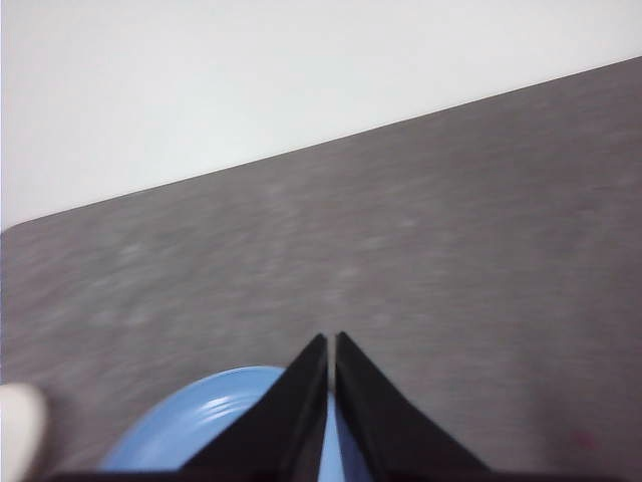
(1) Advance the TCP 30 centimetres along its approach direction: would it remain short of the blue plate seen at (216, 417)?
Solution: no
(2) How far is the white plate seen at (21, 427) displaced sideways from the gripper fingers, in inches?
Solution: left 10.9 inches
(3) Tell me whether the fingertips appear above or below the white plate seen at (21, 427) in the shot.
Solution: above
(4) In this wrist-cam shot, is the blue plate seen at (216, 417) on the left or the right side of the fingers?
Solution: left
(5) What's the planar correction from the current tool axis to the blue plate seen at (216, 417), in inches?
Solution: left 3.5 inches; down 7.4 inches
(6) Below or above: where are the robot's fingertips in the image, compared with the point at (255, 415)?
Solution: above
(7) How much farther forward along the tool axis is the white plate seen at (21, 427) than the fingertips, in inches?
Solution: about 8.4 inches
